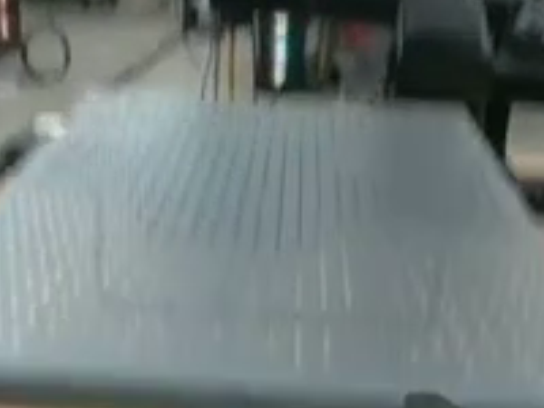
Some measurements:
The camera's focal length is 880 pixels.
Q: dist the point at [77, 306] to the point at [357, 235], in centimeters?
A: It's about 10.9 cm.
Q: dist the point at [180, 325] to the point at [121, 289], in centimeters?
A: It's about 3.0 cm.
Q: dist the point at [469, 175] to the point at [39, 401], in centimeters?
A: It's about 23.1 cm.
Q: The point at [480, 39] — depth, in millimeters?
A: It's 707 mm away.
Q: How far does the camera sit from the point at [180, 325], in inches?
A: 10.0 in.
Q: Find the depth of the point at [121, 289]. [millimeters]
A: Depth: 273 mm.
